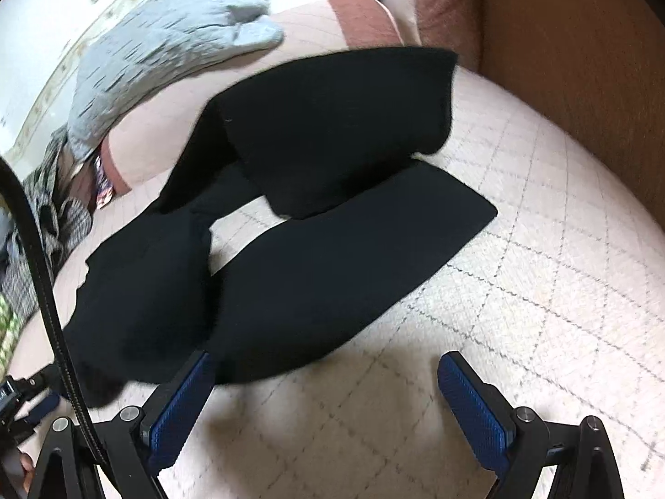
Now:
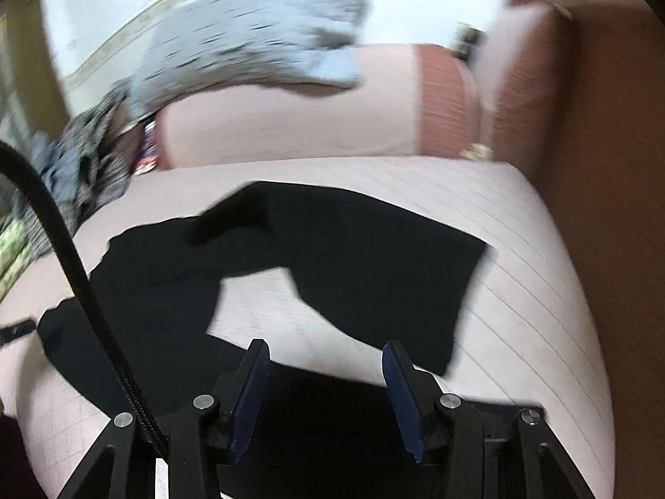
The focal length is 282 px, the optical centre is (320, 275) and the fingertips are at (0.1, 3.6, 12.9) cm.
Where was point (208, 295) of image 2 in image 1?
[194, 242]
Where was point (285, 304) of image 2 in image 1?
[269, 227]
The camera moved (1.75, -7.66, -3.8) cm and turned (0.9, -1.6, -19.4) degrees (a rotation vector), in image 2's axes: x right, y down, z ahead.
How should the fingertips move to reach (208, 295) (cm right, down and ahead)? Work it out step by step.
Match in image 1: (194, 242)
Lens distortion: too large to triangulate
Depth by eye ~ 30.4 cm
Right of the camera ~ -12.9 cm
Down from the camera ~ 2.3 cm
Offset = (right, down, depth) - fingertips = (-12.9, 2.3, 30.4) - (0.1, 3.6, 12.9) = (-13.0, -1.3, 17.5) cm
Is that point where the fingertips would close? no
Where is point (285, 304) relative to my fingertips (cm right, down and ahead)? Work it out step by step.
Match in image 1: (269, 227)
Lens distortion: small
Corrected for the turn = (269, 227) rotated by (-0.9, 1.6, 19.4) degrees = (295, 219)
Parallax in y = 219 - 304 = -85 px
Pixels from centre = 219 - 275 = -56 px
Depth = (focal length * move down - pixels from centre * move ahead) / parallax = (282 * (-7.66) - (-56) * (-3.8)) / (-85) = (-2160.12 - 212.8) / (-85) = -2372.92 / (-85) = 27.9 cm
Right of the camera = (x - centre x) * depth / focal length = (285 - 320) * 27.9 / 282 = -3.5 cm
Down from the camera = (y - centre y) * depth / focal length = (304 - 275) * 27.9 / 282 = 2.9 cm
Offset = (right, down, depth) - fingertips = (-3.5, 2.9, 27.9) - (0.1, 3.6, 12.9) = (-3.6, -0.7, 15.0) cm
Is that point where the fingertips would close? no
